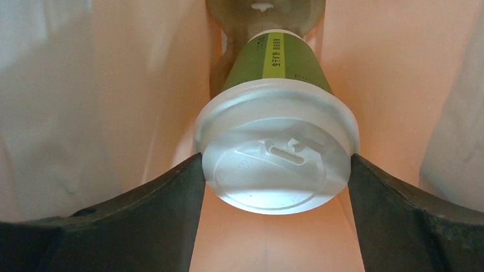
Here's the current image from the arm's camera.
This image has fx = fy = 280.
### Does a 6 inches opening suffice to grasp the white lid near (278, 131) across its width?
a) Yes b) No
a

